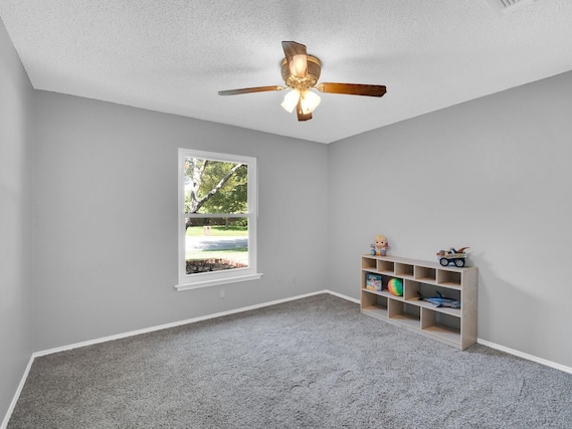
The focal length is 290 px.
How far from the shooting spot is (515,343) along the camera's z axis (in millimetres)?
2630

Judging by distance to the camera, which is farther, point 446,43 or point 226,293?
point 226,293

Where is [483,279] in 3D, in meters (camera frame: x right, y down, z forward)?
(1.98, 0.66, 2.88)

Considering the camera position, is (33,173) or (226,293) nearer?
(33,173)

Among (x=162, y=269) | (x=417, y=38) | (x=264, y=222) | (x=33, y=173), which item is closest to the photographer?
(x=417, y=38)

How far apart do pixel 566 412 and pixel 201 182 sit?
12.6ft

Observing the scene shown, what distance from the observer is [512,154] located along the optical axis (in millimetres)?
2665

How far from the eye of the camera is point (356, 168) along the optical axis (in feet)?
14.1

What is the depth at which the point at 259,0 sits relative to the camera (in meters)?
1.61

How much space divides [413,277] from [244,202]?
2.33 metres

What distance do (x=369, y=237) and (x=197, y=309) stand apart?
8.09 feet

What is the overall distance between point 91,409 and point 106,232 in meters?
1.65

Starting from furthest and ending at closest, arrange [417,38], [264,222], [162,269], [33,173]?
1. [264,222]
2. [162,269]
3. [33,173]
4. [417,38]

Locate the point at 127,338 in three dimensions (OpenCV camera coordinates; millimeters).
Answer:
(-1647, 1289, 3120)

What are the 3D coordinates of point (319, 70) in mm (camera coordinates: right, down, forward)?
(249, -1062, 2165)

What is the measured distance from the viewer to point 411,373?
2.36 metres

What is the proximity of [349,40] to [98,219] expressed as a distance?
9.32 ft

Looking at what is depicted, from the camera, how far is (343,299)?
4372mm

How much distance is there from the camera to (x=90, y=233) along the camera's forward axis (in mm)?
3013

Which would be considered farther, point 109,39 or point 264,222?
point 264,222

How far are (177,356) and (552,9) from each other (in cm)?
367

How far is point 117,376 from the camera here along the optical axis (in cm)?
240

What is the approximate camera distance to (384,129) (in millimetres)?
3879
